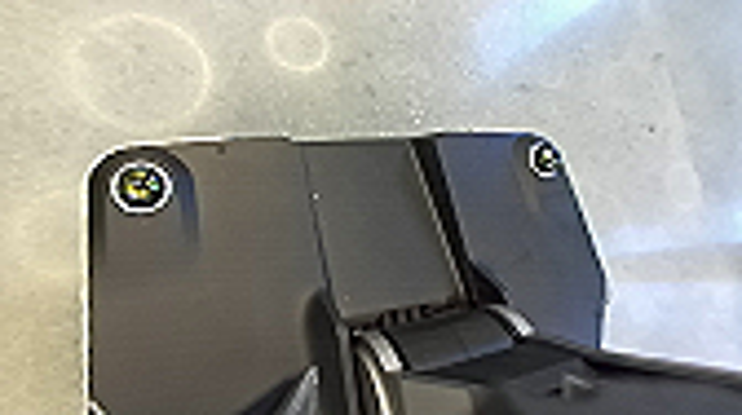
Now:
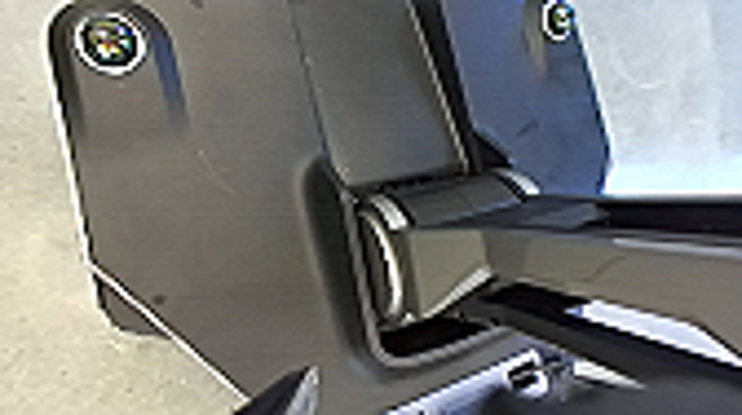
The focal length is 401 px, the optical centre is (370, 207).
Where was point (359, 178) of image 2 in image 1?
[358, 308]
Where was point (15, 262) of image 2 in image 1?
[10, 377]
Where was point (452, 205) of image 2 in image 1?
[447, 346]
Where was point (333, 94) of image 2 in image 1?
[337, 227]
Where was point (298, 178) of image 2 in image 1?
[299, 311]
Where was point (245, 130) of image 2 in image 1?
[252, 263]
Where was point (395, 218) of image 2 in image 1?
[390, 362]
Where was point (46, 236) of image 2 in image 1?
[46, 349]
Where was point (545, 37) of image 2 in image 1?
[533, 174]
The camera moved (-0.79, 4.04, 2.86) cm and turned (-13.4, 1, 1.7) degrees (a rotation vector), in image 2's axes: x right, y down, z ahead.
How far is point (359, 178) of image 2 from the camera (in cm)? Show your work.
In image 1: (358, 308)
Lens distortion: small
With the camera's turn undone = (358, 308) rotated by (13.4, -1, -1.7) degrees = (353, 213)
Disparity in y = 213 - 178 = 35 px
Pixels from centre = 213 - 207 = 6 px
Depth = (focal length * move down - pixels from centre * move ahead) / disparity = (401 * 4.04 - 6 * 2.86) / 35 = (1620.04 - 17.16) / 35 = 1602.88 / 35 = 45.8 cm
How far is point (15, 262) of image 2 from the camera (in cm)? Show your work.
In image 1: (10, 377)
Lens distortion: small
With the camera's turn undone = (10, 377) rotated by (13.4, -1, -1.7) degrees = (27, 286)
Disparity in y = 286 - 262 = 24 px
Pixels from centre = 286 - 207 = 79 px
Depth = (focal length * move down - pixels from centre * move ahead) / disparity = (401 * 4.04 - 79 * 2.86) / 24 = (1620.04 - 225.94) / 24 = 1394.1 / 24 = 58.1 cm
